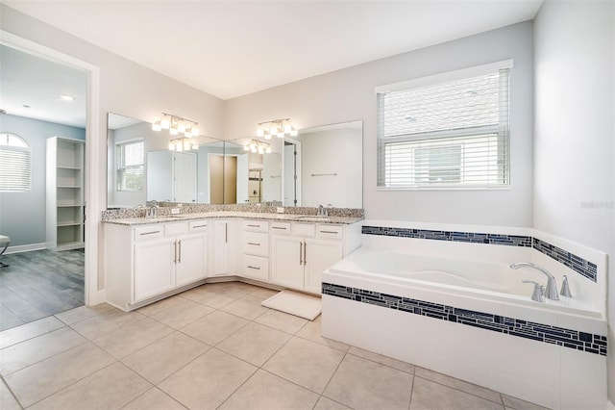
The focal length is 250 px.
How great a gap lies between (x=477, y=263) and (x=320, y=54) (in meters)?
2.65

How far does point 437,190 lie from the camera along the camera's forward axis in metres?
2.58

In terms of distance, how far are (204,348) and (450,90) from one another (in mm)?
3184

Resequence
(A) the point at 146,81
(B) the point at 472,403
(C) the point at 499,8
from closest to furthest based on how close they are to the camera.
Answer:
1. (B) the point at 472,403
2. (C) the point at 499,8
3. (A) the point at 146,81

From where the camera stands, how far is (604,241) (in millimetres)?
1344

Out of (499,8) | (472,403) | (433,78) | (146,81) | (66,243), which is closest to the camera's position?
(472,403)

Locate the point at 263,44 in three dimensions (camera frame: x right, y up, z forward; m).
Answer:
(-0.45, 1.65, 2.60)

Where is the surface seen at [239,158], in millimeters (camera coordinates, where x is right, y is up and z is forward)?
(-1049, 721, 3908)

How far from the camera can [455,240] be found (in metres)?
2.50

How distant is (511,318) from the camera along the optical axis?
4.85ft

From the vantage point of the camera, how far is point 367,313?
6.15ft

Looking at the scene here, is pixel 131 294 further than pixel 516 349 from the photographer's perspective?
Yes

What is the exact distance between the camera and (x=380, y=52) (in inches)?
107

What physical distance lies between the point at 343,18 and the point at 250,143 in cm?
212

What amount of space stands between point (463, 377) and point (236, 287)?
2.45 meters

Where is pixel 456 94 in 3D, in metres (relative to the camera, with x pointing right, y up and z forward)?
(1.48, 1.09, 2.50)

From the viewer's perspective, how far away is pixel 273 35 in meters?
2.44

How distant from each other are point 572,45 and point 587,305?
5.33 ft

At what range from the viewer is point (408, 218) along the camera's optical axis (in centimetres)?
271

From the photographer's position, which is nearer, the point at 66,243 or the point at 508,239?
the point at 508,239

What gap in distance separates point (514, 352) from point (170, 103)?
13.7 feet

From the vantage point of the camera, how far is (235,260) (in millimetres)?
3301
